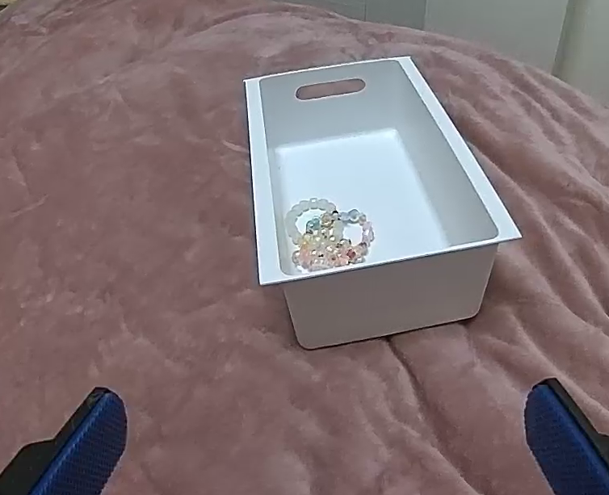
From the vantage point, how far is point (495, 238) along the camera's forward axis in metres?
0.325

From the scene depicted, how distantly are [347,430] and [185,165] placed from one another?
0.358m

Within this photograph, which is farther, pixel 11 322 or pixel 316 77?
pixel 316 77

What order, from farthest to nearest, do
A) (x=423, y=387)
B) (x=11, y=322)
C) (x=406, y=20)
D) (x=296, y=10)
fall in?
1. (x=406, y=20)
2. (x=296, y=10)
3. (x=11, y=322)
4. (x=423, y=387)

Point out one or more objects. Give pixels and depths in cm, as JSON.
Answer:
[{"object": "pink blanket", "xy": [85, 209], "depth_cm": 51.3}, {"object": "white rectangular bin", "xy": [393, 301], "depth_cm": 36.0}]

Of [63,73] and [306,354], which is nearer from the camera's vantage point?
[306,354]

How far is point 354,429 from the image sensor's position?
33.1 centimetres

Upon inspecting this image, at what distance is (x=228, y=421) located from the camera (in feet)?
1.127

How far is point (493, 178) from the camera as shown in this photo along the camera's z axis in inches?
19.57

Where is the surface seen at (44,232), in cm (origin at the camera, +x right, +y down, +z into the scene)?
(-28.7, -1.5, 49.2)

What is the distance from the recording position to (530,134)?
534 mm

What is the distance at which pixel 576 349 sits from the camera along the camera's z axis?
343 millimetres

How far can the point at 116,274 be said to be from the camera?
456 millimetres

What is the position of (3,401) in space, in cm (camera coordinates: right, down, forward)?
(-26.7, 13.6, 36.5)

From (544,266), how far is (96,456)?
413mm

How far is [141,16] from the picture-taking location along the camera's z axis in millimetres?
787

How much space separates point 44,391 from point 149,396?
0.104m

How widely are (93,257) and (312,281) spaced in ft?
0.858
